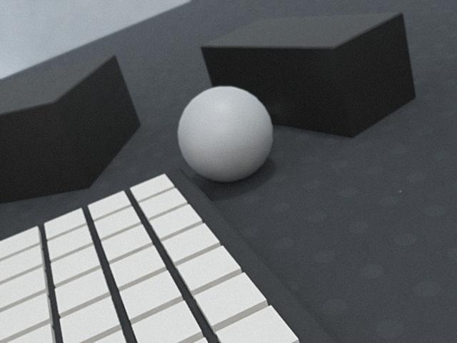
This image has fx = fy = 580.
(1) Which lies at a shorter distance from the camera: the box at x=62, y=128 or the ball at x=225, y=133?
Solution: The ball
(2) From this vantage point, how far off is the block at x=318, y=69?
Solution: ~27.0 cm
(3) Which one is deeper in the image, the spot at pixel x=432, y=301 or the spot at pixel x=366, y=45?
Solution: The spot at pixel x=366, y=45
